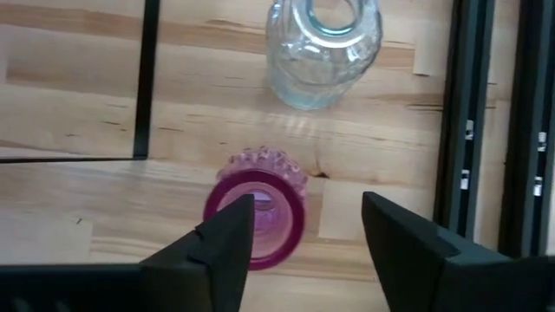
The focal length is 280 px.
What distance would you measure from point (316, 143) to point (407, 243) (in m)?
0.147

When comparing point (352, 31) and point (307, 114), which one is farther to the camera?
point (307, 114)

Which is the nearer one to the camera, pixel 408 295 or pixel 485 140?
pixel 408 295

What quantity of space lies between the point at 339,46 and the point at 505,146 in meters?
0.184

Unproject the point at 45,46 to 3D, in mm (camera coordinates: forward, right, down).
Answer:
(208, -178, -82)

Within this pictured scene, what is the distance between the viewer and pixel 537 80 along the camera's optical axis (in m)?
0.206

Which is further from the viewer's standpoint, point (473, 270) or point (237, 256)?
point (237, 256)

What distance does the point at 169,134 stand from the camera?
21.1 cm

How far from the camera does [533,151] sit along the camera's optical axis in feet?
0.674

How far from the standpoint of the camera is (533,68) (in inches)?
8.22

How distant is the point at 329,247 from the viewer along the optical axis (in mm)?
217

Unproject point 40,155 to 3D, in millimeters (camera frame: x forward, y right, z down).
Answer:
(207, -181, -1)

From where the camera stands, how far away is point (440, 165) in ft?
0.716

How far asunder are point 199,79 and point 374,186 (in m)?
0.157

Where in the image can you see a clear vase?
(323, 48)

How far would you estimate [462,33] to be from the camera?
0.682ft

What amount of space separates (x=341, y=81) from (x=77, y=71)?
196 millimetres

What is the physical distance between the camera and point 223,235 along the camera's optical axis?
0.230ft
